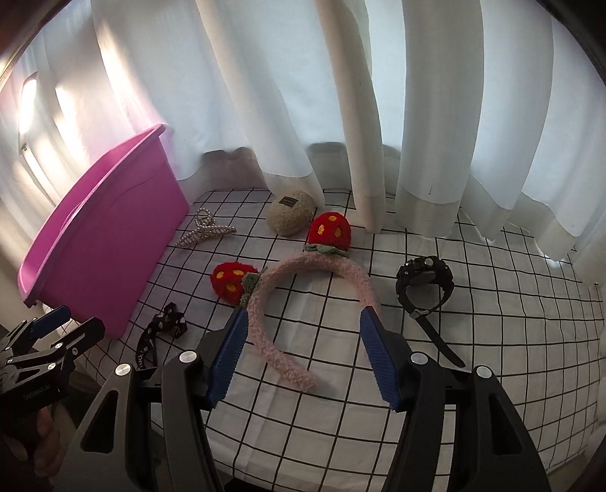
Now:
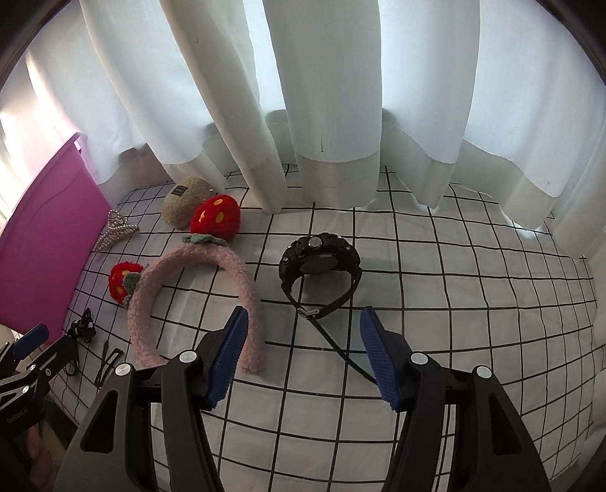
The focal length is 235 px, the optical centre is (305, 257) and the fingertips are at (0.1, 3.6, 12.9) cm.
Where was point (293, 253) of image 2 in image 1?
[411, 269]
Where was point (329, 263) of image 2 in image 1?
[429, 277]
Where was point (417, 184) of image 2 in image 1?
[482, 222]
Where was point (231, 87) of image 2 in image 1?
[372, 127]
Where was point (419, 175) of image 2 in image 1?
[485, 215]
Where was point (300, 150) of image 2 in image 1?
[408, 187]
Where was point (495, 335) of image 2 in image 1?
[530, 336]
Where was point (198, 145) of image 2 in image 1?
[309, 162]
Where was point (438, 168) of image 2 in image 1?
[502, 212]
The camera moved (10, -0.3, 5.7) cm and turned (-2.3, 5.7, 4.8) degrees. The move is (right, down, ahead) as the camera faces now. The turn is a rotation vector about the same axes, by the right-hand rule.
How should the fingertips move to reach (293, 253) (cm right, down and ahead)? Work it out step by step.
Same point in image 1: (411, 269)
Lens distortion: too large to triangulate
Depth ~ 18.6 cm
Right of the camera = (x - centre x) * depth / focal length = (293 - 305) * 18.6 / 235 = -0.9 cm
Down from the camera = (y - centre y) * depth / focal length = (253 - 257) * 18.6 / 235 = -0.3 cm
From the fingertips = (right, down, depth) - fingertips = (-0.9, -0.3, 18.6) - (0.1, 3.6, 12.9) = (-1.0, -3.9, 5.7) cm
Is that point where the fingertips would close? no
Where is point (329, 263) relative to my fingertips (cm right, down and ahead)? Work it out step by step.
Same point in image 1: (429, 277)
Lens distortion: too large to triangulate
Depth ~ 19.8 cm
Right of the camera = (x - centre x) * depth / focal length = (329 - 305) * 19.8 / 235 = 2.0 cm
Down from the camera = (y - centre y) * depth / focal length = (263 - 257) * 19.8 / 235 = 0.5 cm
From the fingertips = (right, down, depth) - fingertips = (2.0, 0.5, 19.8) - (0.1, 3.6, 12.9) = (1.9, -3.1, 6.9) cm
Is that point where the fingertips would close? no
